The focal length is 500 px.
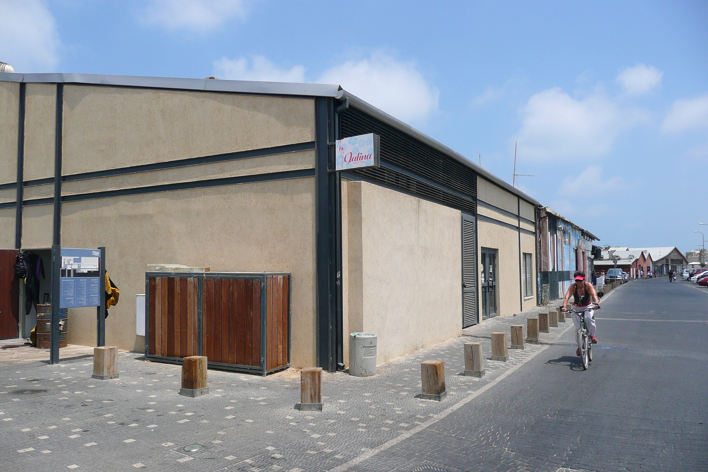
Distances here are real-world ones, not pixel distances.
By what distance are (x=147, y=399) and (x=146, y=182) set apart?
20.1ft

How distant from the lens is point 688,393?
765 cm

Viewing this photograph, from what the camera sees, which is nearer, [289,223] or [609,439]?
[609,439]

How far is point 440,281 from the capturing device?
13734 millimetres

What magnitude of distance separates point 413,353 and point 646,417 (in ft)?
19.0

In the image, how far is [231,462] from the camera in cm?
496

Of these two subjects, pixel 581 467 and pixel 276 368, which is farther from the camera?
pixel 276 368

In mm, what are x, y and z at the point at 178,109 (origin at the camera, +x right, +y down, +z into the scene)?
(-3986, -2874, 11336)

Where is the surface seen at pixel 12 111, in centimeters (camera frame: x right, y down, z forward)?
(-965, -352, 1406)

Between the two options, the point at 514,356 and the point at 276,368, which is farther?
the point at 514,356

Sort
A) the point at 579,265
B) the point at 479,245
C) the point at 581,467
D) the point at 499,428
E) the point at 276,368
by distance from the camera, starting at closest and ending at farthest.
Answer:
the point at 581,467
the point at 499,428
the point at 276,368
the point at 479,245
the point at 579,265

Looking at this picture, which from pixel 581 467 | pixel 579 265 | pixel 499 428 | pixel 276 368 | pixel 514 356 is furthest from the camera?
pixel 579 265

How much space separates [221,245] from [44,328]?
5.29 m

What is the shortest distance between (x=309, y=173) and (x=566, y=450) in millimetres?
6459

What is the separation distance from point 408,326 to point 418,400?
414cm

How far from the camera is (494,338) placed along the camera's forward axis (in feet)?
34.9

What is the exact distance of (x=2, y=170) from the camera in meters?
14.3

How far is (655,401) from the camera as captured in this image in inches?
286

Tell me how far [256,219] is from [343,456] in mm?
6023

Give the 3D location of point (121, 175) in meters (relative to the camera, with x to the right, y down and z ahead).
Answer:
(-5.73, -1.48, 12.27)

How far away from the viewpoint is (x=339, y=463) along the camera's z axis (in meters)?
4.98

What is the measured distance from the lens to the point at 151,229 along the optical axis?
11773 mm

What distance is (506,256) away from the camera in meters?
21.4
